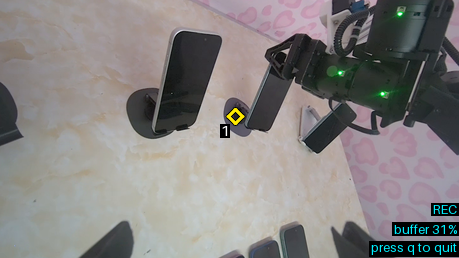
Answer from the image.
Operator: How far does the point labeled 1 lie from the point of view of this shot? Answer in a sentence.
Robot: The camera is 471 mm from the point labeled 1.
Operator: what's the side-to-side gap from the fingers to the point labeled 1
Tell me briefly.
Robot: Looks like 7 mm right.
